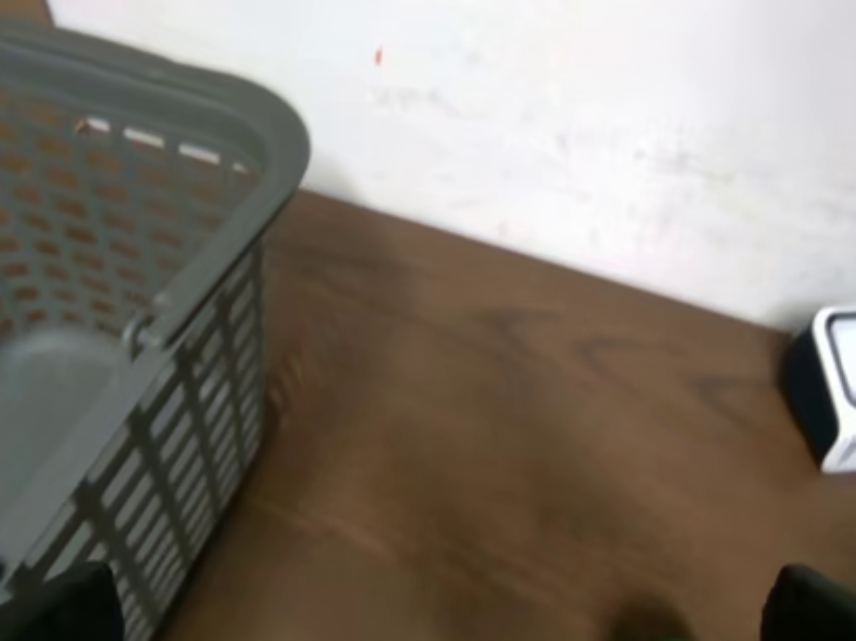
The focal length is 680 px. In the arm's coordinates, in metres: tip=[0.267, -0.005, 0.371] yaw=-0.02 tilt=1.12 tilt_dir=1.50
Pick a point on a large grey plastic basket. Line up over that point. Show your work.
Large grey plastic basket: pixel (30, 182)
Going straight down, the gripper lands: below the picture
Error right in the picture ≈ -0.236 m
Error up in the picture ≈ 0.317 m
Picture right, in the arm's axes = (cos(yaw), sin(yaw)) = (cos(-0.02), sin(-0.02)) = (1.000, -0.020)
Picture up, in the arm's axes = (-sin(yaw), cos(yaw)) = (0.020, 1.000)
Move = error right × picture right + error up × picture up = -0.236 × (1.000, -0.020) + 0.317 × (0.020, 1.000) = (-0.230, 0.322) m
New position = tip + move = (0.267, -0.005) + (-0.230, 0.322) = (0.037, 0.317) m
Length of the move = √((-0.230)² + 0.322²) = 0.396 m
Already lined up (within 0.02 m)? 0.396 ≥ 0.02, so no
